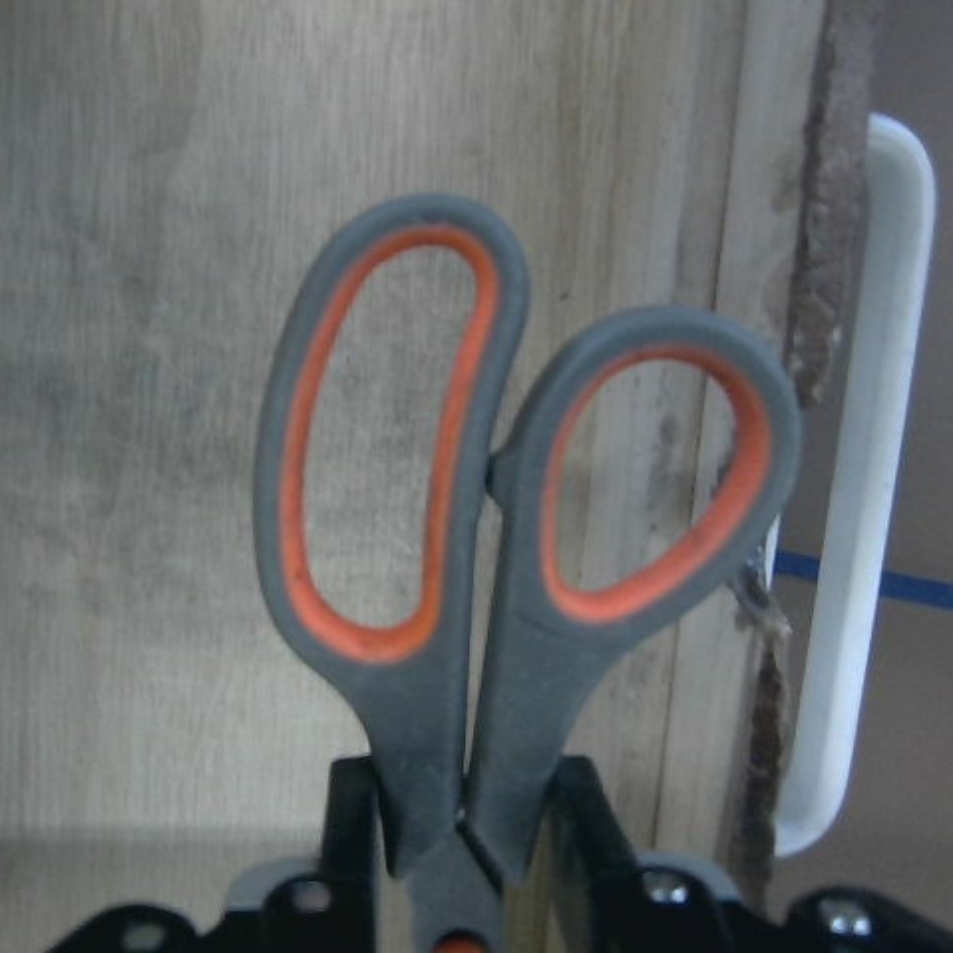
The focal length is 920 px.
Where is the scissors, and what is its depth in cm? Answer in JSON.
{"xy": [460, 832], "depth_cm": 14.6}
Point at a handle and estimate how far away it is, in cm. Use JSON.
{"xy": [408, 665], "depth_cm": 14.2}
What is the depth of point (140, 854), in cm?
23.5
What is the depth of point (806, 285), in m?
0.18
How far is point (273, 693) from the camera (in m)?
0.23
